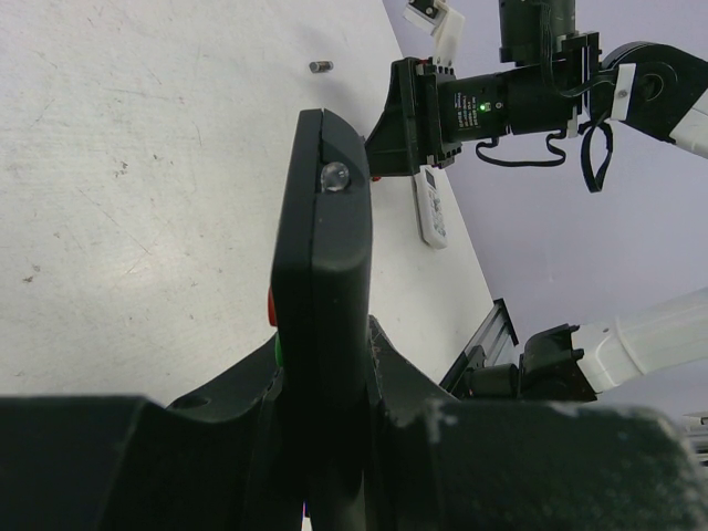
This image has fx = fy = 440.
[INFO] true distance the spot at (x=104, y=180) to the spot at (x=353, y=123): 34 cm
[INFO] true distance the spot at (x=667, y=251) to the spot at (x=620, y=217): 9 cm
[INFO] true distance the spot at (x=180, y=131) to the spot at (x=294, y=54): 21 cm
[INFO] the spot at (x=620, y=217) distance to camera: 70 cm
